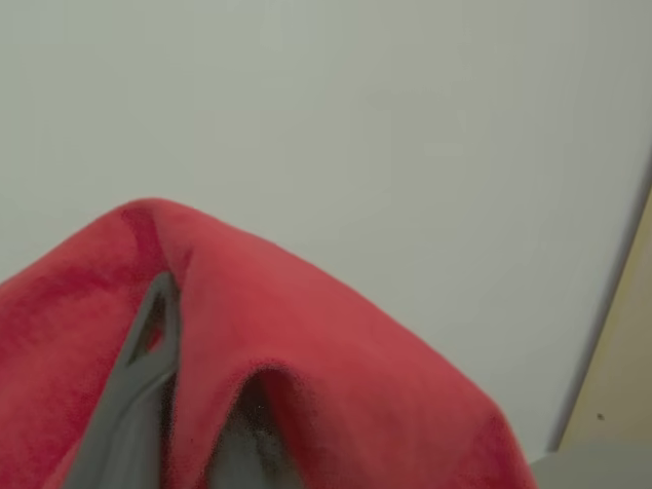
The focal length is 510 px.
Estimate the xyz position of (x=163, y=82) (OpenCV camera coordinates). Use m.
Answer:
(-0.145, -0.148, 0.438)

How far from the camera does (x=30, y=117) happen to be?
1.192 ft

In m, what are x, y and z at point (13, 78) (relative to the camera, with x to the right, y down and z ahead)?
(-0.239, -0.132, 0.347)

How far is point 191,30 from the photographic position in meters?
0.439

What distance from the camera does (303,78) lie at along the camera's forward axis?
52.5 centimetres

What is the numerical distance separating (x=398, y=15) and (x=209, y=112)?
0.242 meters

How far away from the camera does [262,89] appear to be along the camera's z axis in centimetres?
50.2

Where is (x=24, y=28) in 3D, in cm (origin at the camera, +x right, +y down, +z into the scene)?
(-22.8, -16.9, 34.4)

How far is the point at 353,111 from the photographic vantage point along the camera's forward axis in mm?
587

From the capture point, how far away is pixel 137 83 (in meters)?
0.421

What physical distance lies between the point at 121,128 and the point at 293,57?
7.44 inches

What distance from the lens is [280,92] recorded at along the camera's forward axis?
51.6 cm

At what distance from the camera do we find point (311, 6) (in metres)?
0.505

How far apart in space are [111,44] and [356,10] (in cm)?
26.0

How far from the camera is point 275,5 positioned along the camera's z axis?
483 millimetres

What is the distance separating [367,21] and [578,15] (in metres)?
0.325
